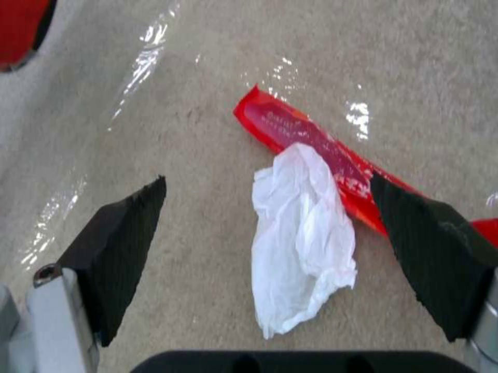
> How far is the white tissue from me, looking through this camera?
about 19.5 cm
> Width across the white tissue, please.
about 7.7 cm
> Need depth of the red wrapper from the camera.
about 20.8 cm
